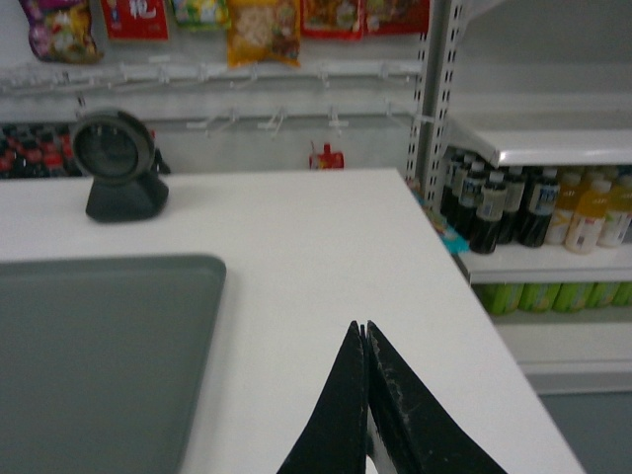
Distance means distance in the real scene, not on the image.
How far apart, point to point, are the point at (448, 111) and the point at (215, 22)? -> About 655mm, straight-line.
Which object, the point at (494, 408) or the point at (195, 299), has more distance to the camera? -> The point at (195, 299) is deeper.
Tell me the distance from the viewpoint to the point at (233, 42). -> 988mm.
Tell me the distance from the viewpoint to the point at (557, 172). -> The camera is 1010mm from the point at (557, 172).
